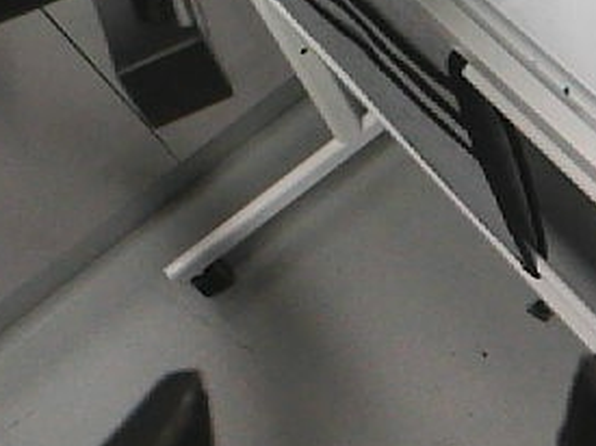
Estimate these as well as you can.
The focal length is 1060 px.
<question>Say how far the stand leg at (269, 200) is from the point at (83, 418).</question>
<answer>1.2 ft</answer>
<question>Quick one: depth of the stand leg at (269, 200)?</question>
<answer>4.6 ft</answer>
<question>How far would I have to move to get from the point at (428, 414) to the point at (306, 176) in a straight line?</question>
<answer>1.1 ft</answer>
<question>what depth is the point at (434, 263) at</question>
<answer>4.4 ft</answer>
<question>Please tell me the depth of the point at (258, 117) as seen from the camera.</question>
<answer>4.8 ft</answer>
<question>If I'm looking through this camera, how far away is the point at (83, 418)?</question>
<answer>4.6 ft</answer>
